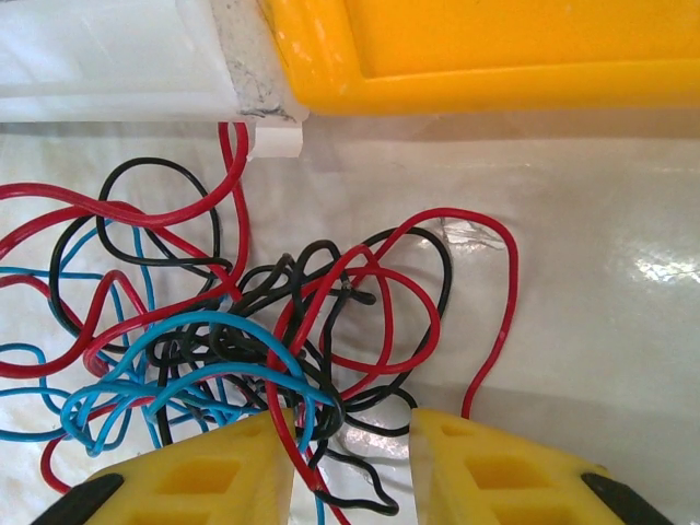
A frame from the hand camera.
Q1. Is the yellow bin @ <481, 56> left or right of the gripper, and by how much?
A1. 1.9 cm to the right

